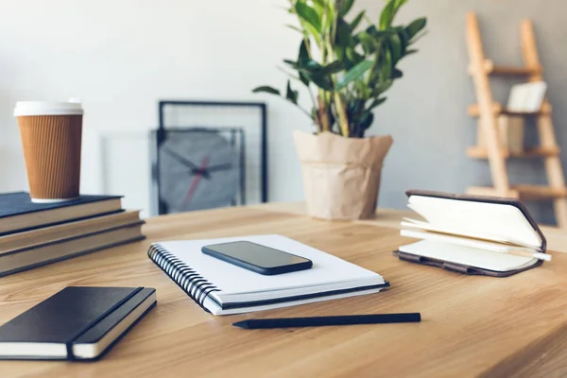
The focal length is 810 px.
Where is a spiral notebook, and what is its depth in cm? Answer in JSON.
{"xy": [257, 286], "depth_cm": 68.0}
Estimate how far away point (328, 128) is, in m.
1.131
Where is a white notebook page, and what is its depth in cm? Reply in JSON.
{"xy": [268, 283], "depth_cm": 69.2}
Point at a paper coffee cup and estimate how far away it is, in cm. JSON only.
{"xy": [51, 148], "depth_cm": 90.2}
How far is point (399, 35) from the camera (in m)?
1.067
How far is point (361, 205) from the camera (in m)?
1.122
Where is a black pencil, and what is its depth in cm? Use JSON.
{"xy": [329, 320], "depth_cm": 64.9}
